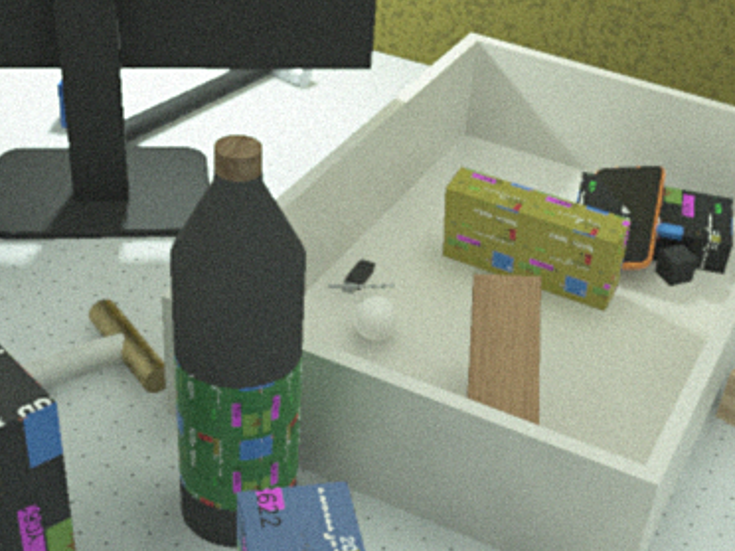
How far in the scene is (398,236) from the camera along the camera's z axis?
1.241m

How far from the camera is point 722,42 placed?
1402 millimetres

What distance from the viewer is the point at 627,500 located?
81.4 centimetres

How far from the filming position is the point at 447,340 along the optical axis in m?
1.102

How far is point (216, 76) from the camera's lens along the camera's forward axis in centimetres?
151.6

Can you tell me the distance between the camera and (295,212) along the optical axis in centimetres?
107.3

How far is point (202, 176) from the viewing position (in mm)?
1297

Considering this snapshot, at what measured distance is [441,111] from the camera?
1.333 meters

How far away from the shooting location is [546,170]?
4.508 feet
